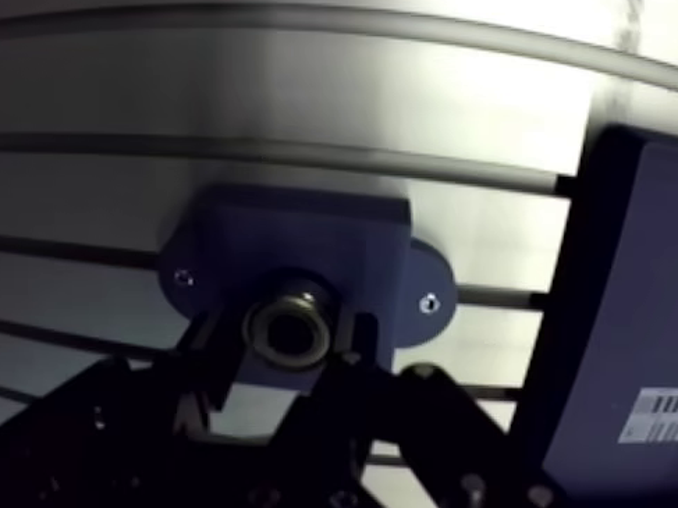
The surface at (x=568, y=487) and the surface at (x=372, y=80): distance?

0.224 metres

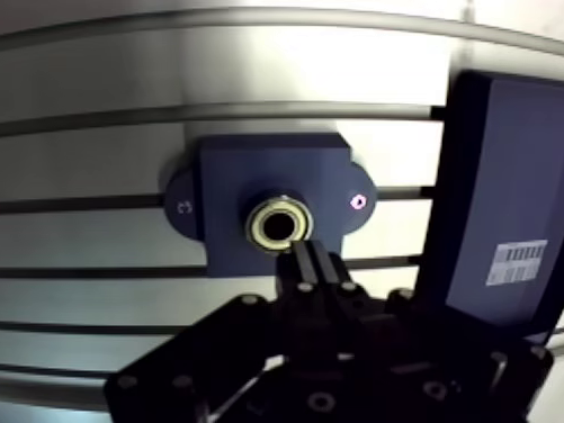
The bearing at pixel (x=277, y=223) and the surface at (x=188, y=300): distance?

0.093 metres

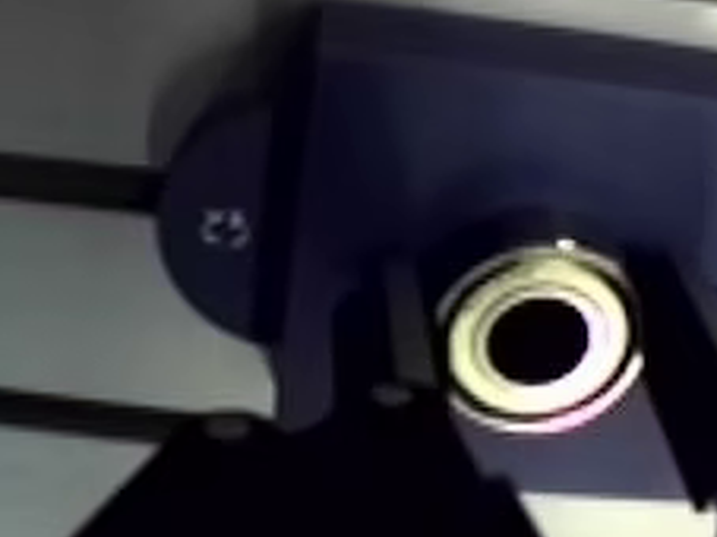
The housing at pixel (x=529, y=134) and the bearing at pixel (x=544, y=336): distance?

0.031 metres

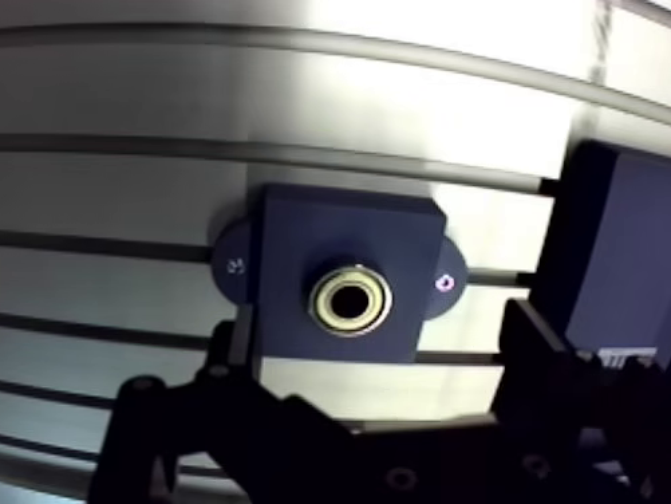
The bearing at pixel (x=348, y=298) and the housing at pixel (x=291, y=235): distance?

0.036 metres

